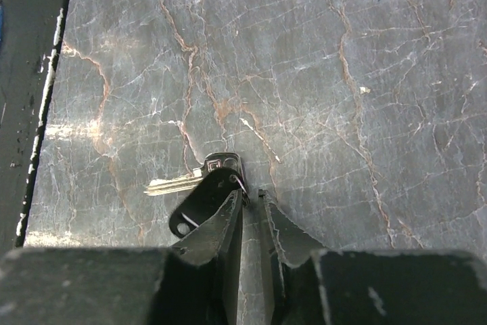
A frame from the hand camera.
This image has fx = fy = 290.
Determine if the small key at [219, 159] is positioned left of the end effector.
yes

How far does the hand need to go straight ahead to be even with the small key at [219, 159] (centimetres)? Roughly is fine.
2 cm

